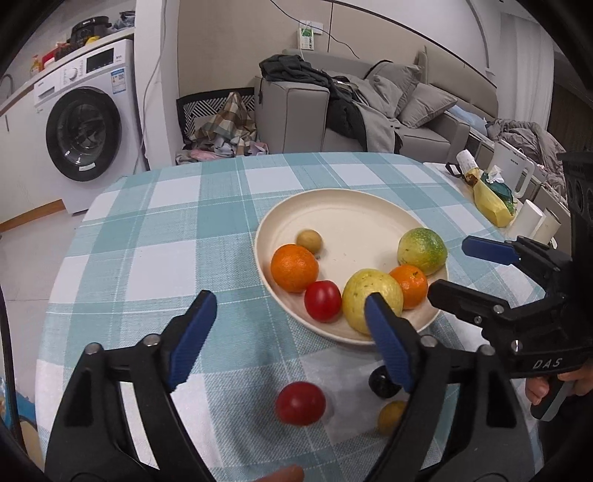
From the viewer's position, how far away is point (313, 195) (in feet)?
0.89

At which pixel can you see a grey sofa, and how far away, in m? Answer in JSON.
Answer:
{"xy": [415, 141], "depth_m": 1.058}

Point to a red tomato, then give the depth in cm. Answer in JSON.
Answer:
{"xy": [322, 300], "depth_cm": 15.9}

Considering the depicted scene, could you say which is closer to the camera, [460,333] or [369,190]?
[460,333]

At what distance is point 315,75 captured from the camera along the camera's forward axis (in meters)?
0.80

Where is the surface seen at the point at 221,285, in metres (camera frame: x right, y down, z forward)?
(-0.062, 0.048, 0.196)

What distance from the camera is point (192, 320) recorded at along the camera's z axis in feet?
0.26

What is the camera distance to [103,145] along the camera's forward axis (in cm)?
72.0

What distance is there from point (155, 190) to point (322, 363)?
321 millimetres

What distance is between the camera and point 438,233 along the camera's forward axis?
0.28m

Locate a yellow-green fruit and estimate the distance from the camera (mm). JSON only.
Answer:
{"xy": [362, 285], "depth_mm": 150}

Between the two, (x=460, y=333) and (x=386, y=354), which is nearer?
(x=386, y=354)

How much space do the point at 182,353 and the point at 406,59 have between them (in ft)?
7.34

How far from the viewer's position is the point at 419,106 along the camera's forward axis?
111.7cm

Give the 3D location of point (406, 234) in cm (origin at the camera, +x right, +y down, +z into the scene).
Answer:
(11.5, 0.3, 20.5)

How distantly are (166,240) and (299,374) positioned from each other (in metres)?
0.19

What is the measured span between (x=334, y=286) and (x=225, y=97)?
1511 millimetres

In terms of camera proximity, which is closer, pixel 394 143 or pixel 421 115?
pixel 394 143

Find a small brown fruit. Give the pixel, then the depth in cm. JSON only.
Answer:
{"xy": [309, 240], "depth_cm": 21.3}

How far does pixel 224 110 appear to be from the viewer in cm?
126.2

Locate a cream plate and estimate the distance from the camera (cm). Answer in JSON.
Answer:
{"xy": [355, 211], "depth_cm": 27.7}

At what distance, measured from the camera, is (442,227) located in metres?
0.29

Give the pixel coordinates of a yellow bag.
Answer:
(493,202)
